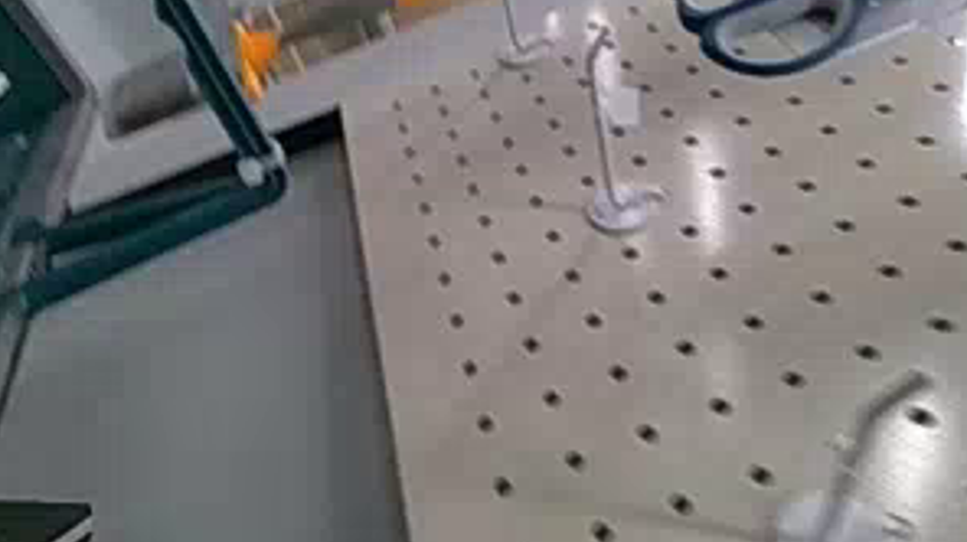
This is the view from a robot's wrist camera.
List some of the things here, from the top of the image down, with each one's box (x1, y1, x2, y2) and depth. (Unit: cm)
1. orange plastic object: [232, 20, 278, 104]; 43.4 cm
2. white pegboard hook: [585, 26, 666, 235]; 34.8 cm

